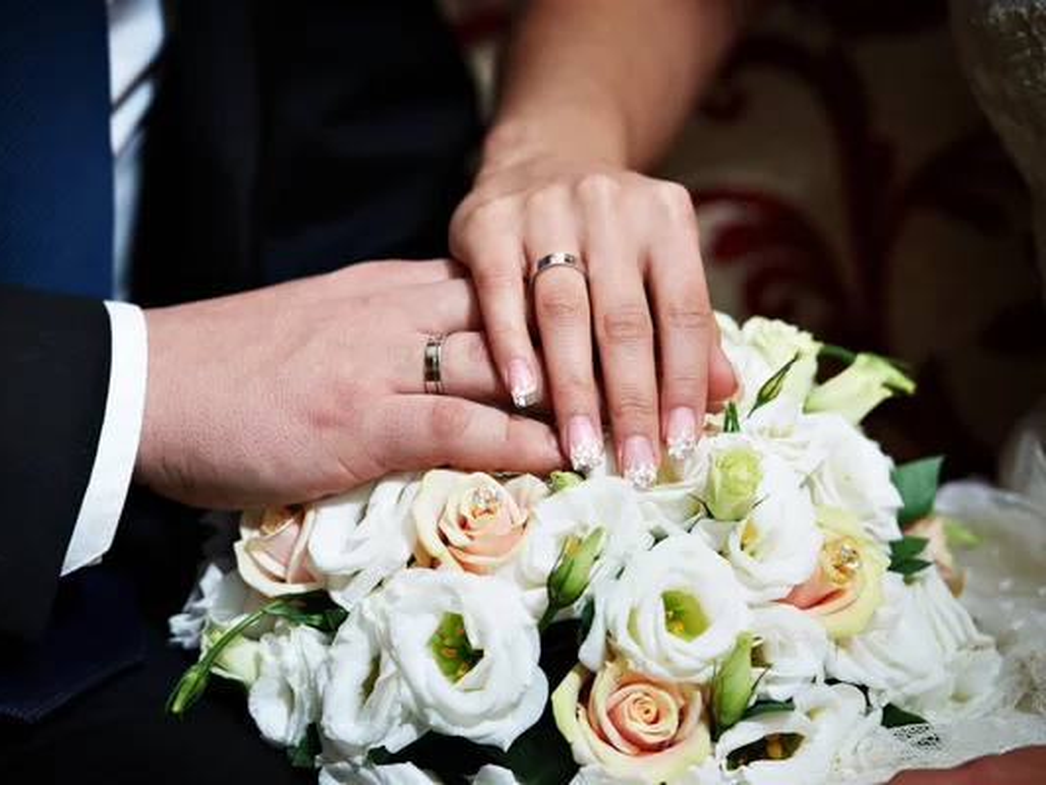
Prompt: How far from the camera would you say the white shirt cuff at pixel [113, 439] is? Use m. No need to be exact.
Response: The depth is 0.56 m.

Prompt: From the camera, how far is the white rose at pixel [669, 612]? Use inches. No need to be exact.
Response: Its depth is about 19 in.

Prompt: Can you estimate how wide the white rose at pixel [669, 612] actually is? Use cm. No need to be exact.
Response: Close to 5 cm.

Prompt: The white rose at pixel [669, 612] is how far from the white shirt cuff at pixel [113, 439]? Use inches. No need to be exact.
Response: ~8 in

